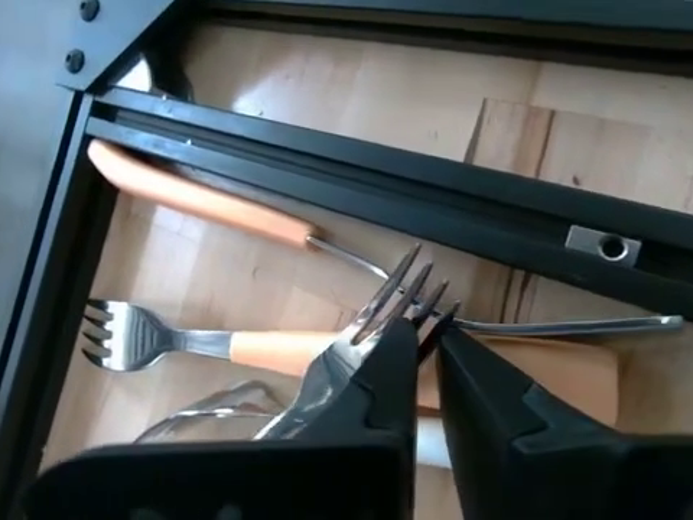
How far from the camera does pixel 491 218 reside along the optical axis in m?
0.109

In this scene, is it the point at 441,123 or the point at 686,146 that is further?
the point at 441,123

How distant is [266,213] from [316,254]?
0.020m

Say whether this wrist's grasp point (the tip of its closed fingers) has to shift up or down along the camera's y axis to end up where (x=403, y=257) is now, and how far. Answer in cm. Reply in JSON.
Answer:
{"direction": "up", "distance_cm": 1.9}

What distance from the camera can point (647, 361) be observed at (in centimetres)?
10.2

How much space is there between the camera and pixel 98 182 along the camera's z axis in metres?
0.201

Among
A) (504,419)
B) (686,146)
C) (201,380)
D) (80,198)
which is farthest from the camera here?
(80,198)

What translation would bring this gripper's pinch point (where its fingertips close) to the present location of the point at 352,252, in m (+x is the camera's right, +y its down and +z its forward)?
(-0.019, -0.021, 0.036)

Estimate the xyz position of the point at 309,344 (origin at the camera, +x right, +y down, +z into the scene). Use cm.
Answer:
(-1.0, 2.5, 13.8)

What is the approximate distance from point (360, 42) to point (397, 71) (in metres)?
0.018

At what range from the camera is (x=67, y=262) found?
20.2 cm

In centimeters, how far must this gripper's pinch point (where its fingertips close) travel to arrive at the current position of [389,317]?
2.2

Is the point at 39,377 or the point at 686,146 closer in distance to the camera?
the point at 686,146

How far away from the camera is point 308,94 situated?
0.159 meters

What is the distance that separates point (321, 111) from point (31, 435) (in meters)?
0.181

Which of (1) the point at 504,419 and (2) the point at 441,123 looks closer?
(1) the point at 504,419

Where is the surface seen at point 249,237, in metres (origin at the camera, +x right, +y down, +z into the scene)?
(-0.033, -0.008, 0.168)

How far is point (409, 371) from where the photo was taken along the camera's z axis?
0.077 m

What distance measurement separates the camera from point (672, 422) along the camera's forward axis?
9.8 centimetres

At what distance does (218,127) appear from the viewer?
0.154 meters

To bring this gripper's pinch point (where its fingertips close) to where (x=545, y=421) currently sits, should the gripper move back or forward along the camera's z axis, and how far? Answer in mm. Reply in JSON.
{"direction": "back", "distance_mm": 47}

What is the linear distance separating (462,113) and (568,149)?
1.23 inches

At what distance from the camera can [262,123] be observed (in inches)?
5.67

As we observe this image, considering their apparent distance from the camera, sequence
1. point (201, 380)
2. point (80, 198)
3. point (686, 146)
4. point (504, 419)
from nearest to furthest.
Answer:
point (504, 419) < point (686, 146) < point (201, 380) < point (80, 198)

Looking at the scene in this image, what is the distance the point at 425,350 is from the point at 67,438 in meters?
0.182

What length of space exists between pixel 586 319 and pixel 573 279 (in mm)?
18

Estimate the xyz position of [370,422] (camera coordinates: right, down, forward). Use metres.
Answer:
(0.003, 0.021, 0.062)
